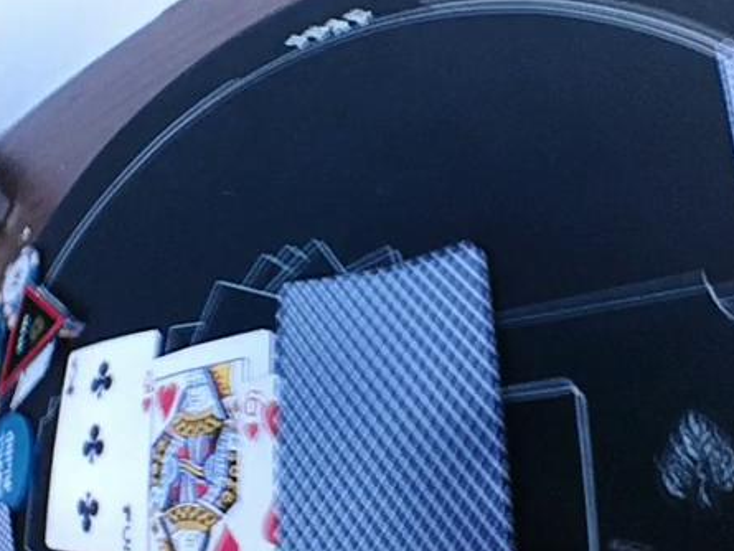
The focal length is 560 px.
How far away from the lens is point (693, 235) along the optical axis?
4.94 inches

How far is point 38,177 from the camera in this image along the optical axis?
1.150 feet

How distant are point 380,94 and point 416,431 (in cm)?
12.7

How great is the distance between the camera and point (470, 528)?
119 millimetres

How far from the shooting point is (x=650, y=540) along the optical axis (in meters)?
0.10

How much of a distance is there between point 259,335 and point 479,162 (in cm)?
8.8

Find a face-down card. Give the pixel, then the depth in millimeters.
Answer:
(388,409), 142 millimeters

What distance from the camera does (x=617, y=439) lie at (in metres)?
0.11

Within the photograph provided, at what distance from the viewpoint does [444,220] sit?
164 mm

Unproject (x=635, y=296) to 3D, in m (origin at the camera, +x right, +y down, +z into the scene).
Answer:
(0.066, 0.005, 0.126)

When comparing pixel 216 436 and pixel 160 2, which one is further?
pixel 160 2

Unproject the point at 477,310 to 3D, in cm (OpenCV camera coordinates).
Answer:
(2.9, 0.9, 14.3)

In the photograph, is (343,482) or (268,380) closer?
(343,482)

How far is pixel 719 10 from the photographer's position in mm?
151

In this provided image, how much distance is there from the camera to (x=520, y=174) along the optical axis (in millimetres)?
159

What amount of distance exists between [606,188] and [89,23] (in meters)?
0.43

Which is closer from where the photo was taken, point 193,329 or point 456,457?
point 456,457

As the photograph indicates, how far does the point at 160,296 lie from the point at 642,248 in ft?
0.56
